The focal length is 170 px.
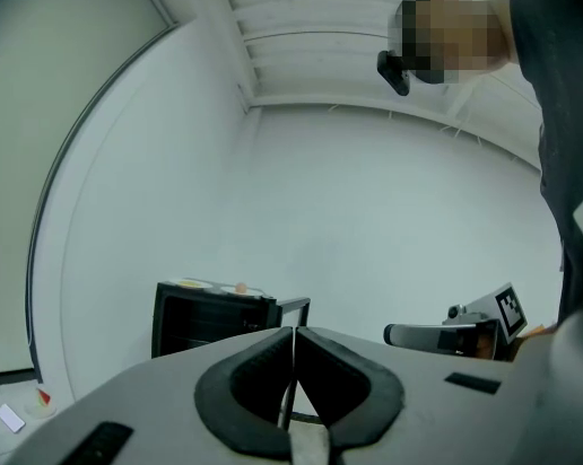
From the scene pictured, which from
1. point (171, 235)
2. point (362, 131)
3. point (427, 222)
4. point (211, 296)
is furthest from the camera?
point (362, 131)

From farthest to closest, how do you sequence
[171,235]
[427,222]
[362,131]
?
[362,131] → [427,222] → [171,235]

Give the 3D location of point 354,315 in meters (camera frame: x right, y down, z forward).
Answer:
(0.427, 0.561, 1.036)

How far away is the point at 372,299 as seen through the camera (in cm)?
104.5

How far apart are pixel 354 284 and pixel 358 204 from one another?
0.59 m

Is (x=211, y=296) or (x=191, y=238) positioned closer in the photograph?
(x=211, y=296)

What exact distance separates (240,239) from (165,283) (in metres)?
0.84

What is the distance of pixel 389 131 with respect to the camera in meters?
1.36

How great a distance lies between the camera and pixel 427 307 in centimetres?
96.1

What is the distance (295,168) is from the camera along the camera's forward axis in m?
1.38

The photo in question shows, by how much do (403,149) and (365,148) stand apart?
0.37m

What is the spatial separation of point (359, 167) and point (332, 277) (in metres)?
0.91

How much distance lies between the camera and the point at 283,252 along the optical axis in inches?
47.84

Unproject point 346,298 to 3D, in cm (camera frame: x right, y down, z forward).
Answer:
(37.3, 44.8, 107.3)

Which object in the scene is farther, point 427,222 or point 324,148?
point 324,148

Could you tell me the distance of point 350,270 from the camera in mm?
1117

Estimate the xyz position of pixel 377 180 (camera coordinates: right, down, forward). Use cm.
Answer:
(68.9, -42.9, 125.7)

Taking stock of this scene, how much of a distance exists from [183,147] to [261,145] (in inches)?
29.63

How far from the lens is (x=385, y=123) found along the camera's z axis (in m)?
1.39

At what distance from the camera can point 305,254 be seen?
117.9 cm

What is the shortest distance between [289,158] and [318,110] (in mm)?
681

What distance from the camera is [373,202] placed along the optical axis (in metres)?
1.22
